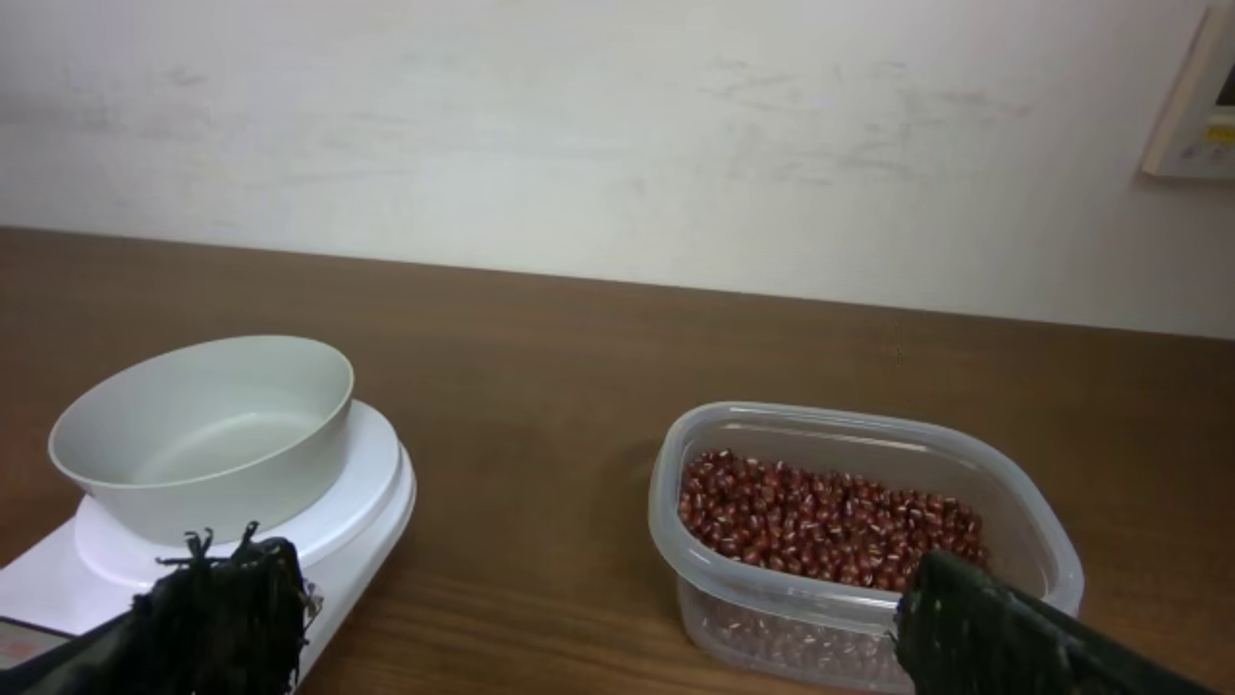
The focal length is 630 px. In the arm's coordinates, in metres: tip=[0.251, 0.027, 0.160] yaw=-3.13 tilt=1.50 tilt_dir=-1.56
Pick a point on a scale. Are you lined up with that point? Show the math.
Scale: pixel (70, 582)
Where the gripper would land if lowered straight down: below the picture
Offset right in the picture ≈ -0.233 m
Offset up in the picture ≈ 0.120 m
Picture right, in the arm's axes = (cos(yaw), sin(yaw)) = (cos(-3.13), sin(-3.13)) = (-1.000, -0.012)
Picture up, in the arm's axes = (-sin(yaw), cos(yaw)) = (0.012, -1.000)
Move = offset right × picture right + offset up × picture up = -0.233 × (-1.000, -0.012) + 0.120 × (0.012, -1.000) = (0.234, -0.117) m
New position = tip + move = (0.251, 0.027) + (0.234, -0.117) = (0.485, -0.090) m
Length of the move = √(0.234² + (-0.117)²) = 0.262 m
Lined up (within 0.02 m)? 0.262 ≥ 0.02, so no
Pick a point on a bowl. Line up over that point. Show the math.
Bowl: pixel (199, 443)
Where the gripper would land if lowered straight down: below the picture
Offset right in the picture ≈ -0.215 m
Offset up in the picture ≈ 0.194 m
Picture right, in the arm's axes = (cos(yaw), sin(yaw)) = (cos(-3.13), sin(-3.13)) = (-1.000, -0.012)
Picture up, in the arm's axes = (-sin(yaw), cos(yaw)) = (0.012, -1.000)
Move = offset right × picture right + offset up × picture up = -0.215 × (-1.000, -0.012) + 0.194 × (0.012, -1.000) = (0.217, -0.191) m
New position = tip + move = (0.251, 0.027) + (0.217, -0.191) = (0.468, -0.164) m
Length of the move = √(0.217² + (-0.191)²) = 0.289 m
Lined up before moving (within 0.02 m)? 0.289 ≥ 0.02, so no
